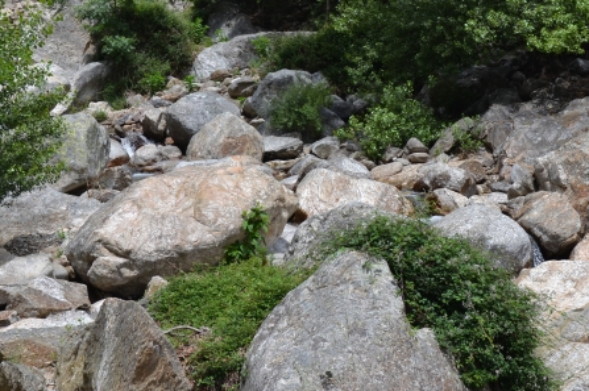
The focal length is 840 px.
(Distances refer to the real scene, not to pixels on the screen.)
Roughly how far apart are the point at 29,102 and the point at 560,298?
28.9ft

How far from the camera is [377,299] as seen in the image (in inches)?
285

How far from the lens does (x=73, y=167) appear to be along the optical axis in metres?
17.4

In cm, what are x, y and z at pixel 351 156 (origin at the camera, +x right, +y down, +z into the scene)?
(137, -95, 2017)

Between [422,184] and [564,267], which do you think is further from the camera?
[422,184]

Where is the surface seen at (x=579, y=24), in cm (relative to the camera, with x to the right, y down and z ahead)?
(659, -397, 1901)

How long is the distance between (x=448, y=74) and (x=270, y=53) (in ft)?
24.8

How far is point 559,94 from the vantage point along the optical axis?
1979cm

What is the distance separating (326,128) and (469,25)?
16.0 ft

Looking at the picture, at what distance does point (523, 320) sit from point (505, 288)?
32cm

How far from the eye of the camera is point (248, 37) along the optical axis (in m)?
28.6

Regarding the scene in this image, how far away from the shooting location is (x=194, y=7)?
32.6 m

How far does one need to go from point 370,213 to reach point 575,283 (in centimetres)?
314

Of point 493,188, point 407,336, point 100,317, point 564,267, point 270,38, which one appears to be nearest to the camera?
point 407,336

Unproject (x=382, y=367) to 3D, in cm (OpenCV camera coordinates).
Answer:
(72, 140, 681)

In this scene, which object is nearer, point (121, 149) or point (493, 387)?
point (493, 387)

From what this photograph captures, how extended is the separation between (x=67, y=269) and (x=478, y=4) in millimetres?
11932

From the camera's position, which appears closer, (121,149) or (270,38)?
(121,149)

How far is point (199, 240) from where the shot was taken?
11.4 meters

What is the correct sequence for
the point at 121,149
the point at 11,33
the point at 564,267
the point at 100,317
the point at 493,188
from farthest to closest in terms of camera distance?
1. the point at 121,149
2. the point at 493,188
3. the point at 11,33
4. the point at 564,267
5. the point at 100,317

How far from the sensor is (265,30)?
103 feet

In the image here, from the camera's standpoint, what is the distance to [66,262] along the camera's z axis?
12.8 metres

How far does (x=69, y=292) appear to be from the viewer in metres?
11.5
